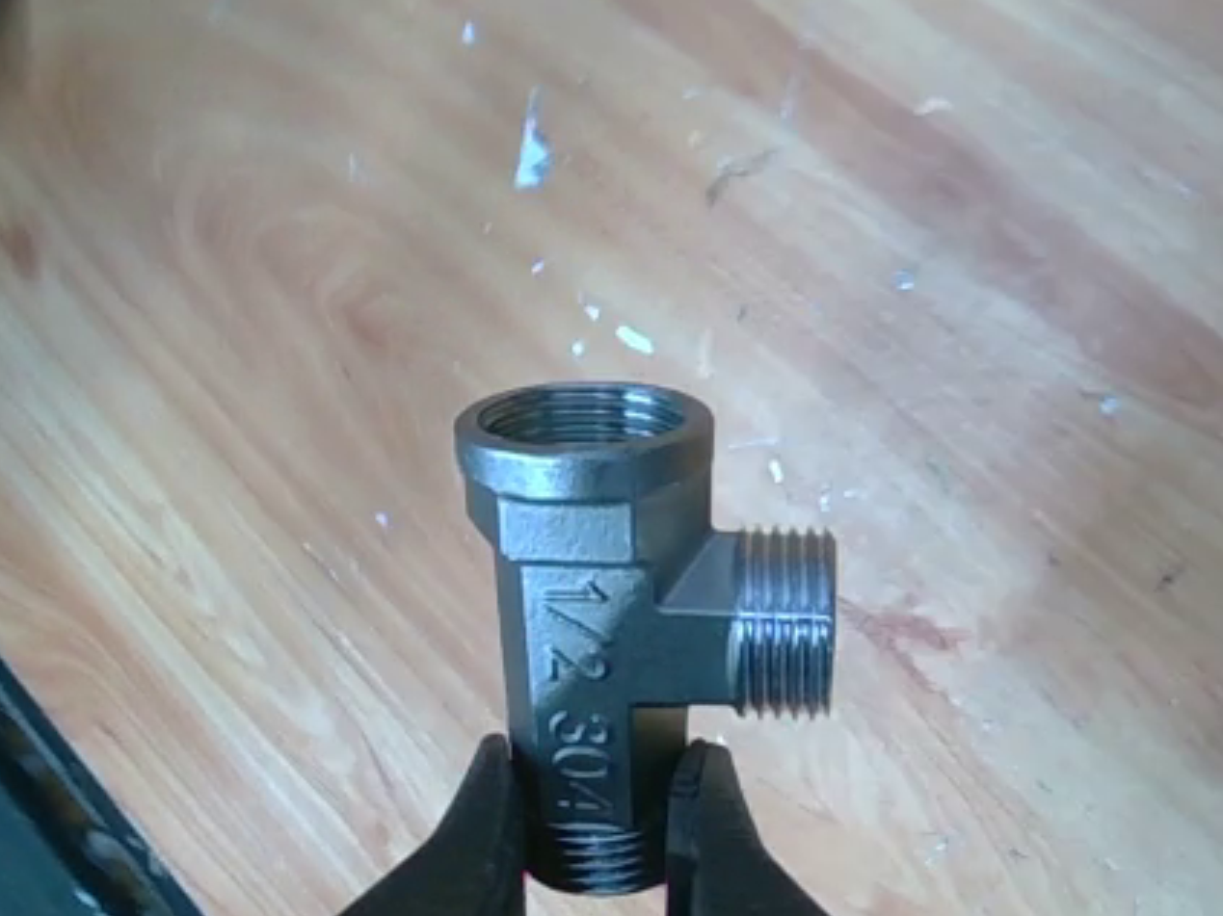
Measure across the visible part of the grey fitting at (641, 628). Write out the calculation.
Real size ≈ 3.3 cm
Edge pixels: (504, 653), (834, 595)
Size in pixels = √((834 − 504)² + (653 − 595)²) = 335 px
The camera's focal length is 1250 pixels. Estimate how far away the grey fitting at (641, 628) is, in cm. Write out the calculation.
Depth = focal length × real size ÷ size in pixels = 1250 × 3.3 ÷ 335 = 12.3 cm
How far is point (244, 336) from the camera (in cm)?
29.2
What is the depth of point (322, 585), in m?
0.294
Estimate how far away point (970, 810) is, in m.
0.218
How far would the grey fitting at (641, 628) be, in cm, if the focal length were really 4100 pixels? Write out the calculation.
Depth = focal length × real size ÷ size in pixels = 4100 × 3.3 ÷ 335 = 40.4 cm
